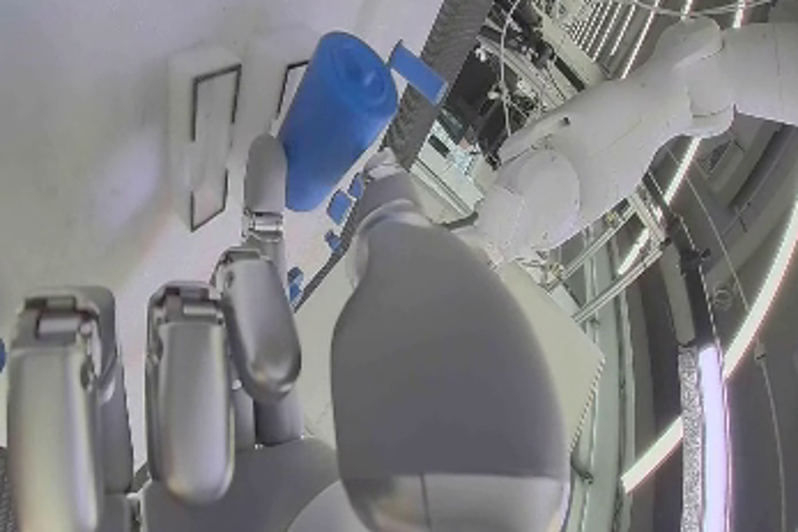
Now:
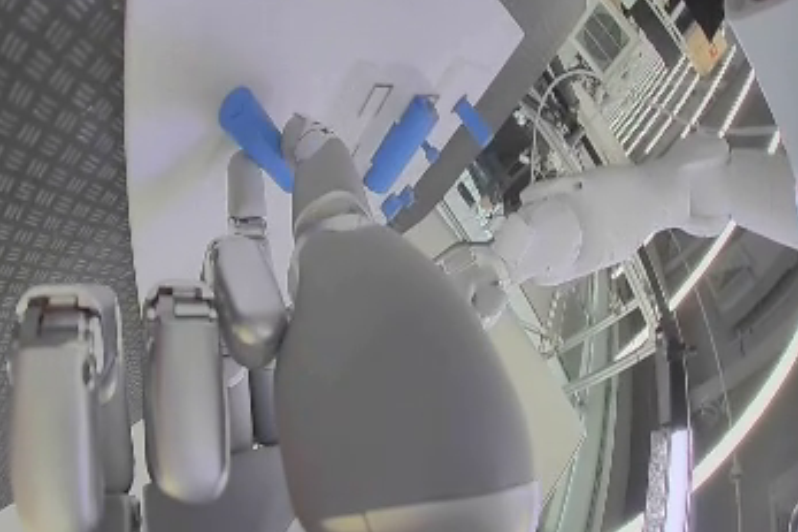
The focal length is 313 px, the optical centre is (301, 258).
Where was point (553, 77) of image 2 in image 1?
[509, 2]
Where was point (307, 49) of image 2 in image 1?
[47, 87]
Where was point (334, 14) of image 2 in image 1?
[69, 5]
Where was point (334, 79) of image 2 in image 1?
[139, 101]
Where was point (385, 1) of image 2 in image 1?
out of view
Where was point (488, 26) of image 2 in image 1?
out of view
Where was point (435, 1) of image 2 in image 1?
out of view
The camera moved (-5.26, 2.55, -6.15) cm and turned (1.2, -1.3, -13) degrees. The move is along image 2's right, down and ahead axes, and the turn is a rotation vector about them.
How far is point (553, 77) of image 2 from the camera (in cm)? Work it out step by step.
In image 1: (509, 2)
Lens distortion: too large to triangulate
Depth ≈ 54.2 cm
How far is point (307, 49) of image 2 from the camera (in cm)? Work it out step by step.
In image 1: (47, 87)
Lens distortion: too large to triangulate
Depth ≈ 11.9 cm
